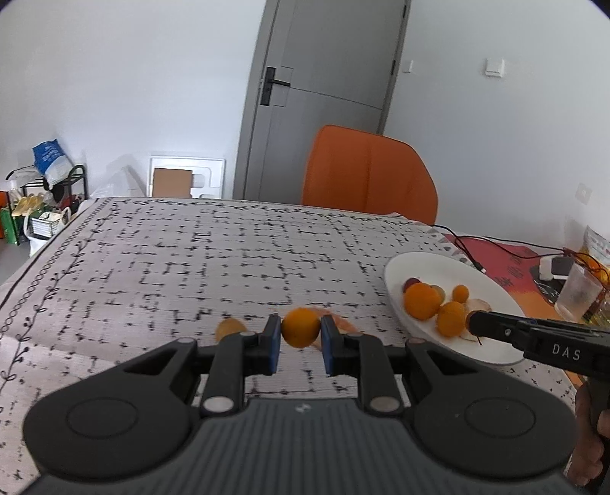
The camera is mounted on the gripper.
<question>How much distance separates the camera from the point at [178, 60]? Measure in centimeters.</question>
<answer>about 119.7 cm</answer>
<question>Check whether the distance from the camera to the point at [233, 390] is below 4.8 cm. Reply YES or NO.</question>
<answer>NO</answer>
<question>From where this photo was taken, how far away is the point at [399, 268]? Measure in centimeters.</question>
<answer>about 33.3 cm</answer>
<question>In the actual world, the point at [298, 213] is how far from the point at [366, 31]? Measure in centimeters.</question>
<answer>about 156.7 cm</answer>
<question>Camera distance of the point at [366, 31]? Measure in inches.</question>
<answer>about 51.2 in</answer>
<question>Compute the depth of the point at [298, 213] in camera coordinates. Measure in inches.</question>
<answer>about 19.7 in</answer>
